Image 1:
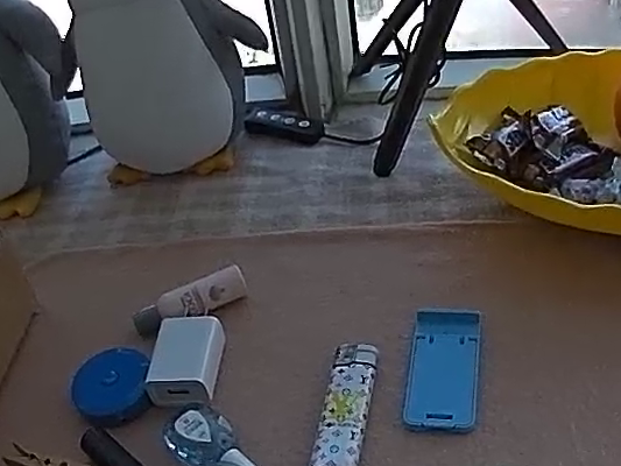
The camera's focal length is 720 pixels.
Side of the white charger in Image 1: left.
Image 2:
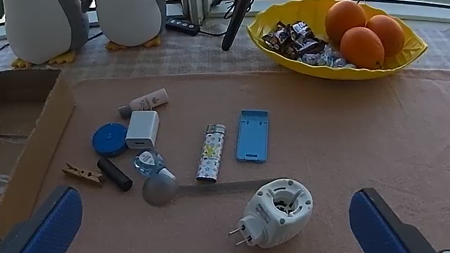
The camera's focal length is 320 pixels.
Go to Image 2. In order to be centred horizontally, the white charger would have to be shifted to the right.
